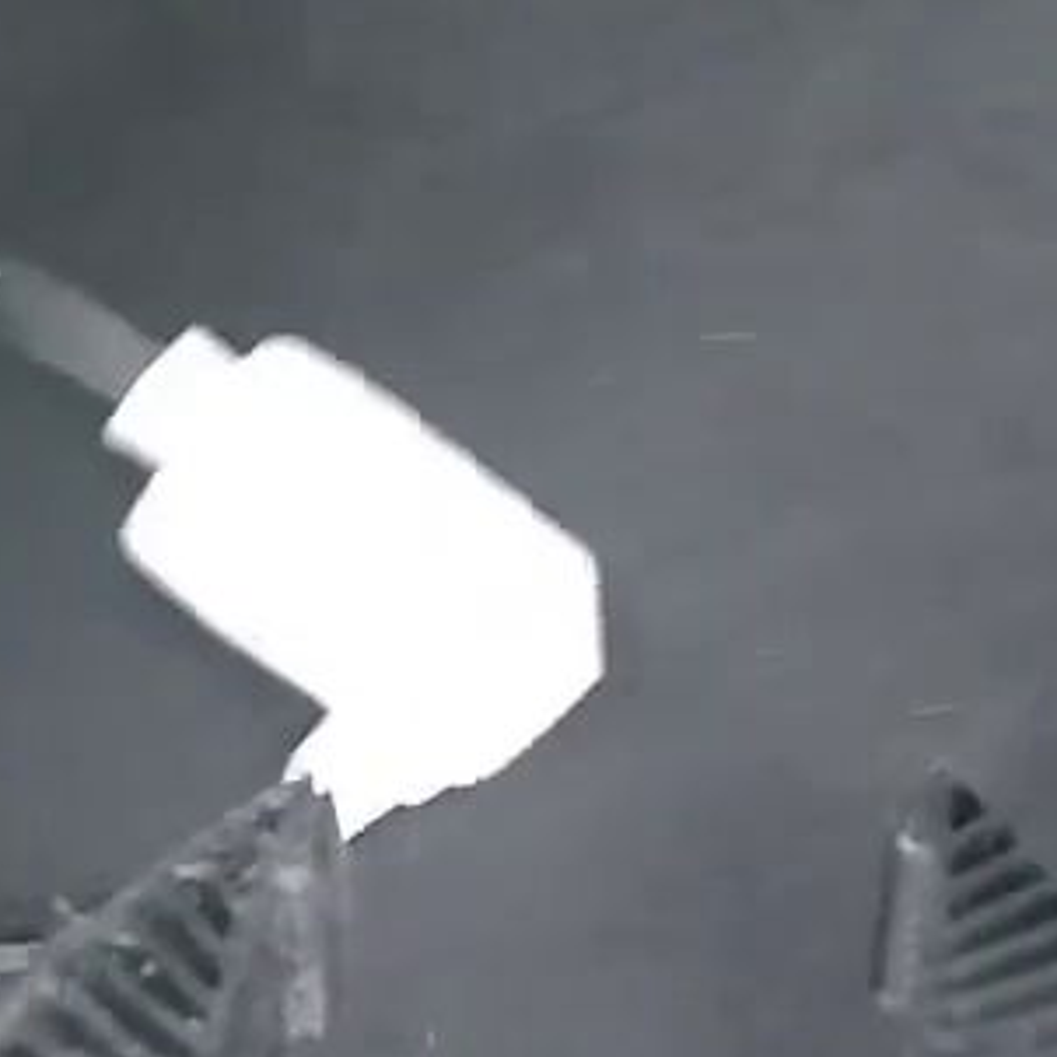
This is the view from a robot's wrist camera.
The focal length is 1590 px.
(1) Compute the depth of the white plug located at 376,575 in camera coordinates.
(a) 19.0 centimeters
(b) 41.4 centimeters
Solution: (a) 19.0 centimeters
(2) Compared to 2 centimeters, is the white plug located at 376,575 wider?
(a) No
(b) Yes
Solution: (b) Yes
